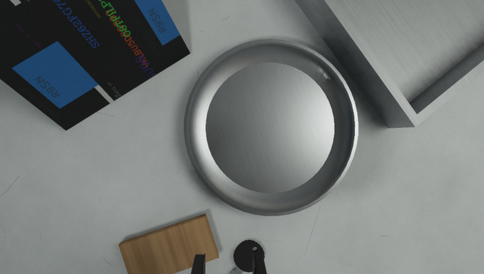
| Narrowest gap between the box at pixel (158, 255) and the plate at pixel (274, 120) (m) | 0.017 metres |
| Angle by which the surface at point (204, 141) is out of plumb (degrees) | 70 degrees |
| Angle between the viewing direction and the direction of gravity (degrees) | 6 degrees |
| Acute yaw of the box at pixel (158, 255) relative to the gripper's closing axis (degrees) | 18 degrees |
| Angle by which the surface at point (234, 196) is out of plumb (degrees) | 58 degrees |
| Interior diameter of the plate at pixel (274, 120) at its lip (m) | 0.132 metres |
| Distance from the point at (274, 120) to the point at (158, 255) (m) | 0.136 metres |
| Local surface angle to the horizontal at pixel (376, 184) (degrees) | 0 degrees |
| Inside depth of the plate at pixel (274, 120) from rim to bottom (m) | 0.009 metres |
